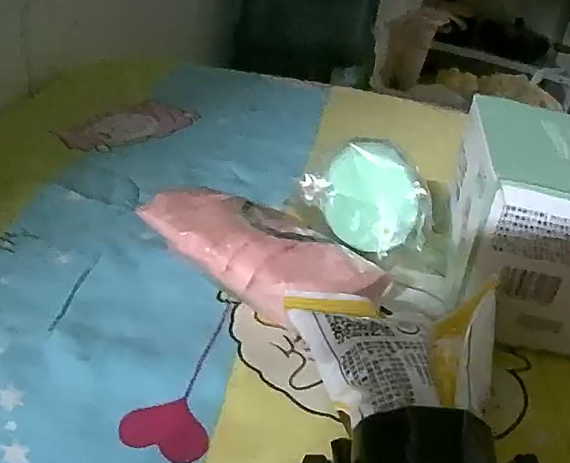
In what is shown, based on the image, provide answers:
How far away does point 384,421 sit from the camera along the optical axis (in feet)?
0.348

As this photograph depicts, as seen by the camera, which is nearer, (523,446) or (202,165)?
(523,446)

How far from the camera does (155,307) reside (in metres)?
0.184

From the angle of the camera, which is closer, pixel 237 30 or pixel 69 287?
pixel 69 287

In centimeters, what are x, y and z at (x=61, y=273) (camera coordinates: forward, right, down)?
(19.9, -9.1, 1.3)

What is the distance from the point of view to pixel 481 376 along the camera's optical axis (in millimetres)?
118

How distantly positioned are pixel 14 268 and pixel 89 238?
0.036 meters

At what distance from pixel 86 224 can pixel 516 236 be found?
18.0 centimetres

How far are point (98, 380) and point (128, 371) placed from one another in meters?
0.010

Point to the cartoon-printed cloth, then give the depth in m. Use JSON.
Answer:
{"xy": [0, 352], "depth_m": 0.163}

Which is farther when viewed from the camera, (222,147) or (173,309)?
(222,147)

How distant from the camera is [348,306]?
0.453 ft

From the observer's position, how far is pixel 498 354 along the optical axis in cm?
16.9

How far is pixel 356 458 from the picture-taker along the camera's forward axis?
106 millimetres

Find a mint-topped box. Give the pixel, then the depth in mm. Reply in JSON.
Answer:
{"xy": [557, 223], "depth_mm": 144}

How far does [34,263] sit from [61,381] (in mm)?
70

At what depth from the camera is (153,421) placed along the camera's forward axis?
14.3cm

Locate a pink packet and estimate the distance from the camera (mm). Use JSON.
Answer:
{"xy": [249, 248], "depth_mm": 183}

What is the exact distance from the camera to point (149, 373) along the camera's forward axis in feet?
0.520

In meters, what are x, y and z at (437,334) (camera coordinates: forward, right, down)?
(0.129, 0.039, 0.026)
